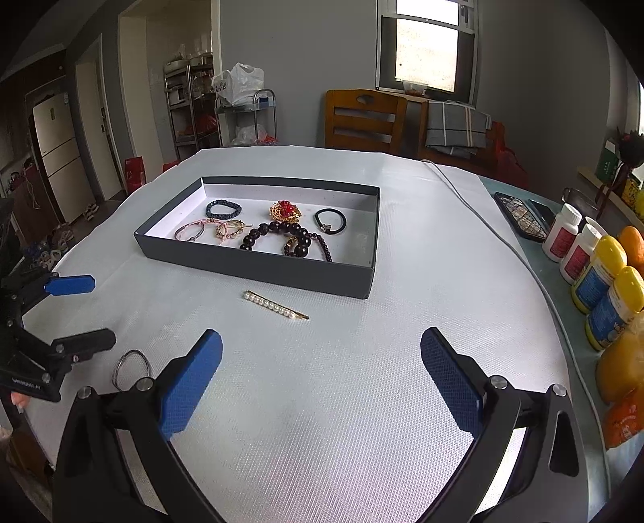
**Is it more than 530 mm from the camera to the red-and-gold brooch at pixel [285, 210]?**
No.

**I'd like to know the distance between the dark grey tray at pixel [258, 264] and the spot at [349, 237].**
122 mm.

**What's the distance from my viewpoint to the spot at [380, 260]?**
272 mm.

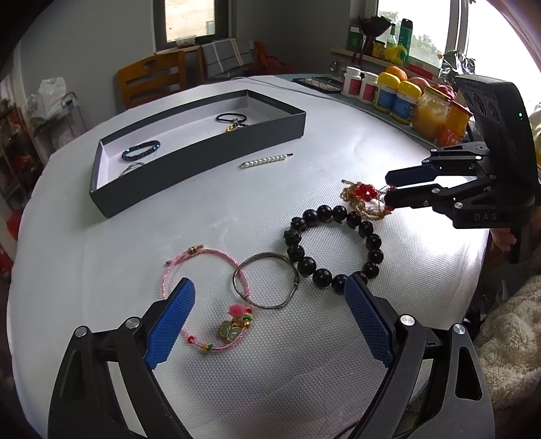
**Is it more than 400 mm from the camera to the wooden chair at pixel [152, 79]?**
Yes.

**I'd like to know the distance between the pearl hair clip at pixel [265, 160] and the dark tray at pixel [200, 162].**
78 mm.

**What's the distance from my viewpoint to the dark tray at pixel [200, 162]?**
221 mm.

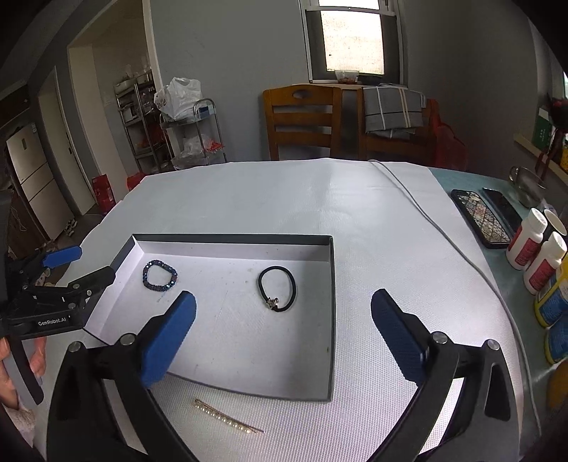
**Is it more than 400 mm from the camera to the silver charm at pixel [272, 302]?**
No.

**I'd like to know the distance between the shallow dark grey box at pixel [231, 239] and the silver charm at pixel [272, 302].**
92 mm.

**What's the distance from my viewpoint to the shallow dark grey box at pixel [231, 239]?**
258 mm.

